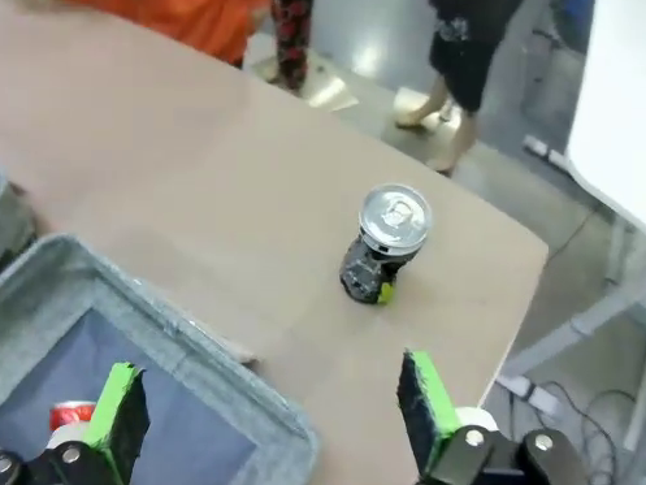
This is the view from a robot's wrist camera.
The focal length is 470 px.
Please check if the can at 394,216's width goes beyond 2.8 inches. No.
Depth estimate for the can at 394,216, please. Round it. Use a full sentence. From the viewpoint of this photo, the can at 394,216 is 13 inches away.
